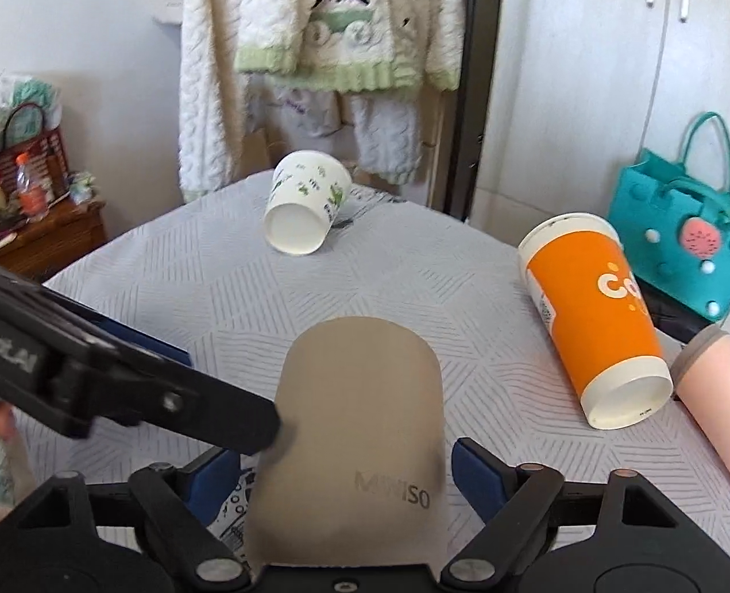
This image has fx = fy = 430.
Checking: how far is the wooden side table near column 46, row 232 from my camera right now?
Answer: 804 mm
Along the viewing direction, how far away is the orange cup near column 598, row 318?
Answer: 230 mm
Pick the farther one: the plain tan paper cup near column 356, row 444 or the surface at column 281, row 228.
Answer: The surface at column 281, row 228
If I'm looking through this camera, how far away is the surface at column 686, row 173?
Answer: 657 mm
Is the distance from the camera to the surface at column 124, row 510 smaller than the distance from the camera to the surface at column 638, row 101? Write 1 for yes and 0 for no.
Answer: 1
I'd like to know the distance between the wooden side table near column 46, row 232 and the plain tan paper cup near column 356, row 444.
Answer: 1036 mm
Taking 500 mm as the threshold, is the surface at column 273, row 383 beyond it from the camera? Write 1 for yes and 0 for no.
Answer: 0
